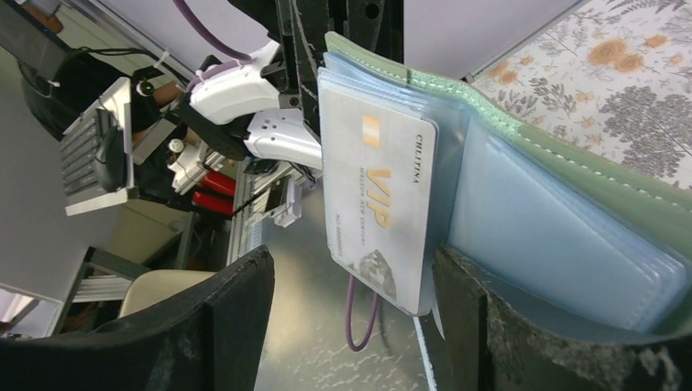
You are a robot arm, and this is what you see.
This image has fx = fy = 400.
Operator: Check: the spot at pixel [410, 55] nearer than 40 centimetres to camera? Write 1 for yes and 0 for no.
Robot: 0
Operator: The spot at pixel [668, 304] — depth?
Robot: 7.4 centimetres.
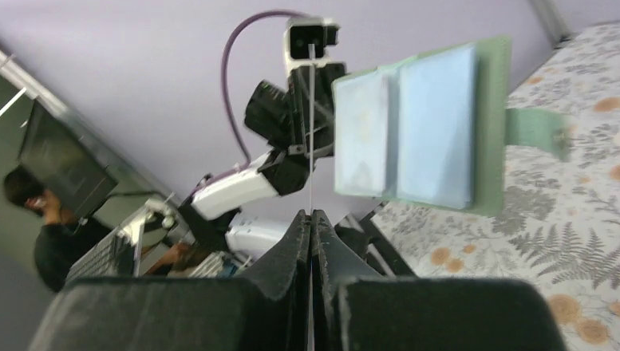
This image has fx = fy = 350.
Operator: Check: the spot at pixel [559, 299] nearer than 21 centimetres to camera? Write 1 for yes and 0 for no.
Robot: 0
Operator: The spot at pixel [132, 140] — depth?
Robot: 80.2 centimetres.
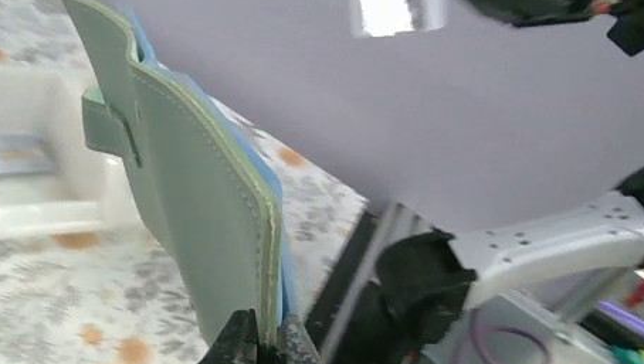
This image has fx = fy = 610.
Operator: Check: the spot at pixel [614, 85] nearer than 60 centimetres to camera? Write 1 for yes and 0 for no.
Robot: 0
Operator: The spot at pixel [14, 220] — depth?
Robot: 48.8 centimetres.
